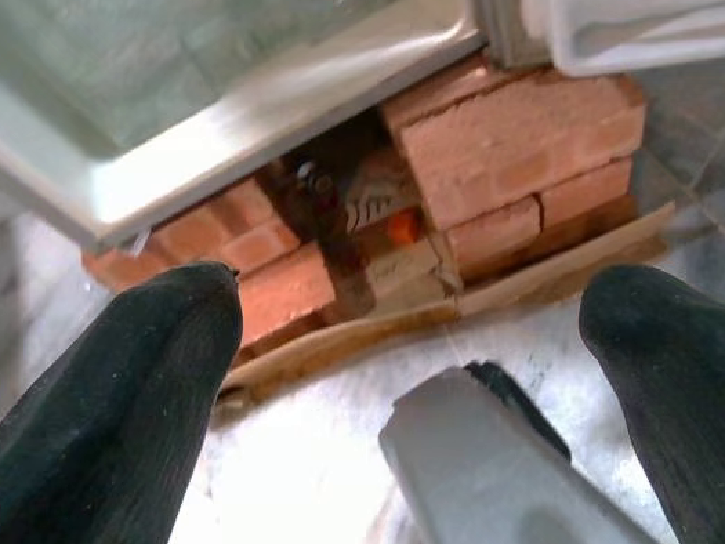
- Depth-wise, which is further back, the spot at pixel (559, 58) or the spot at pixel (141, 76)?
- The spot at pixel (141, 76)
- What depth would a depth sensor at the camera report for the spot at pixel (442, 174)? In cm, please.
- Around 50.0 cm
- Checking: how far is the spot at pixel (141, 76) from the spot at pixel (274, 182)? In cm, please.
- Around 17.7 cm
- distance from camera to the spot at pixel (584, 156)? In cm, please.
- Around 50.5 cm
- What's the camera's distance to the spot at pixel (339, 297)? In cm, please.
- Around 64.5 cm
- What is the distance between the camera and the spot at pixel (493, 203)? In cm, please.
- Around 52.5 cm
